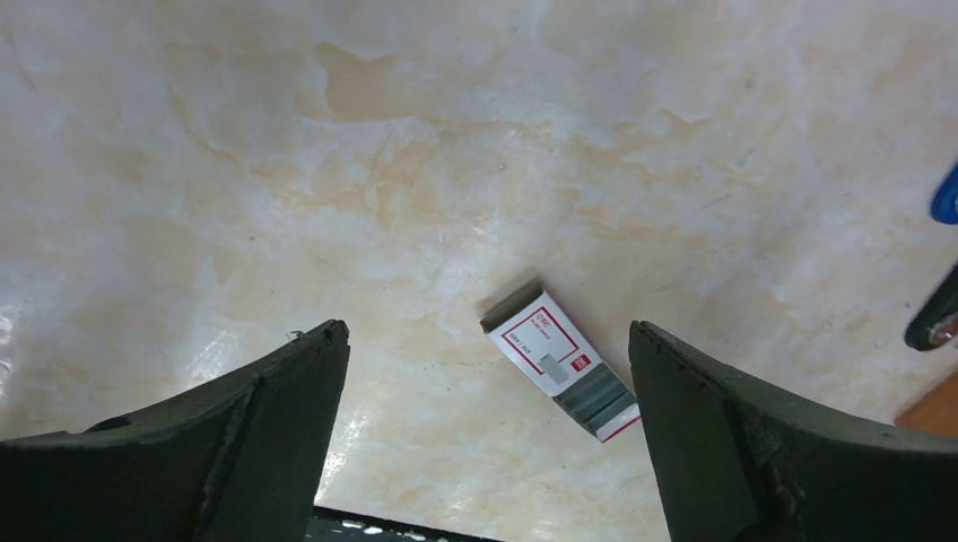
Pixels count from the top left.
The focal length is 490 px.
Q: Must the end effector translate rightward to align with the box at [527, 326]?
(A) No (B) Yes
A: (B) Yes
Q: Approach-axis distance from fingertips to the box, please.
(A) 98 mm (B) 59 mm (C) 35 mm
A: (B) 59 mm
